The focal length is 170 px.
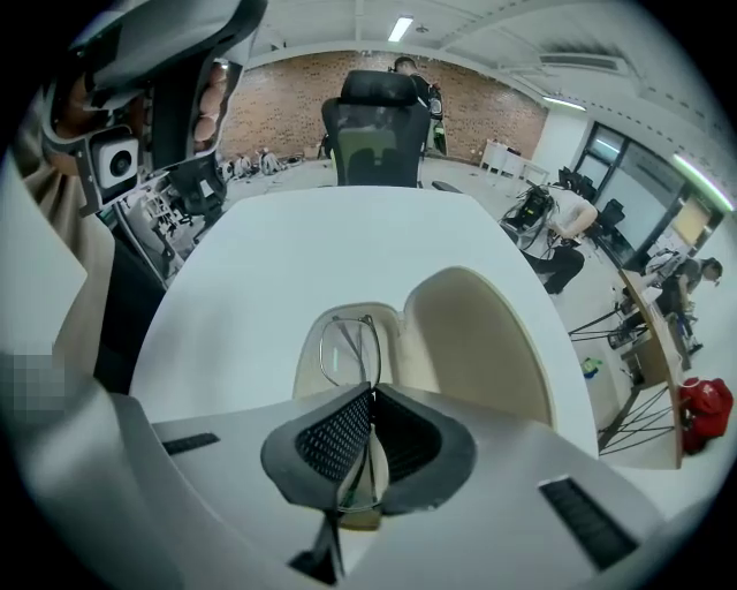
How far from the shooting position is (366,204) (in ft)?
1.048

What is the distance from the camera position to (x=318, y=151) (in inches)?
111.85

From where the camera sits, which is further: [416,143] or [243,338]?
[416,143]

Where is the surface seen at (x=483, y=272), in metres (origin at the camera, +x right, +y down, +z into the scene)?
(0.158, -0.040, 0.227)

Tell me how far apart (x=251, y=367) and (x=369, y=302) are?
0.138 meters

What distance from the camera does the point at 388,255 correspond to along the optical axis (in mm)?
236

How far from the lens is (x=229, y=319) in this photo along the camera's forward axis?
16.9 cm

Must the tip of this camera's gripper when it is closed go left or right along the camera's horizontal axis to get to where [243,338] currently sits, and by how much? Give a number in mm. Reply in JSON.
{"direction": "left", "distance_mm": 132}

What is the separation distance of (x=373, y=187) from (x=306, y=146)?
4.464 m

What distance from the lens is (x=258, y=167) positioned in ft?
9.447

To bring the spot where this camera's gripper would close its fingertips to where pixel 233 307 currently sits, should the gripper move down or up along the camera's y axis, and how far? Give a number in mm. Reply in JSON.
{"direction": "up", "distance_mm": 45}

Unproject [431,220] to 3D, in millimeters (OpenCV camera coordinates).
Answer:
(105, -147, 296)

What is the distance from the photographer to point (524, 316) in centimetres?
18.8

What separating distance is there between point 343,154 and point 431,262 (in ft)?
2.777

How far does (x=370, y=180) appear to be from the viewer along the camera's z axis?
81.0 centimetres

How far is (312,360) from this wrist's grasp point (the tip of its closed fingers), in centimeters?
6.6

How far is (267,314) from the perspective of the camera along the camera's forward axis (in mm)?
177

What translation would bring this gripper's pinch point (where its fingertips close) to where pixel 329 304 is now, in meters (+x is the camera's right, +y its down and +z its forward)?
(-0.041, -0.048, 0.081)

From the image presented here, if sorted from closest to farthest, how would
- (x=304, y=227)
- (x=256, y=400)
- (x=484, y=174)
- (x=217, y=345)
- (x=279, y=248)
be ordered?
(x=256, y=400) → (x=217, y=345) → (x=279, y=248) → (x=304, y=227) → (x=484, y=174)

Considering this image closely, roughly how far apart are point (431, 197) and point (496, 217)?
7.915 feet

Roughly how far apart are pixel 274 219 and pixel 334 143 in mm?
717

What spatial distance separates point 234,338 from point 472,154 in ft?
18.136

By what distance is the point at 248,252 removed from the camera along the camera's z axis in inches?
9.18

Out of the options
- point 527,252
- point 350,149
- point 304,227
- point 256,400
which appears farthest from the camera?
point 527,252

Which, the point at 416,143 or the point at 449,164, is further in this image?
the point at 449,164

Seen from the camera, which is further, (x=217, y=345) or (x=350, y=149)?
(x=350, y=149)

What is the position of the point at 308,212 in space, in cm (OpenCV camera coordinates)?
(-12.5, -16.7, 29.9)
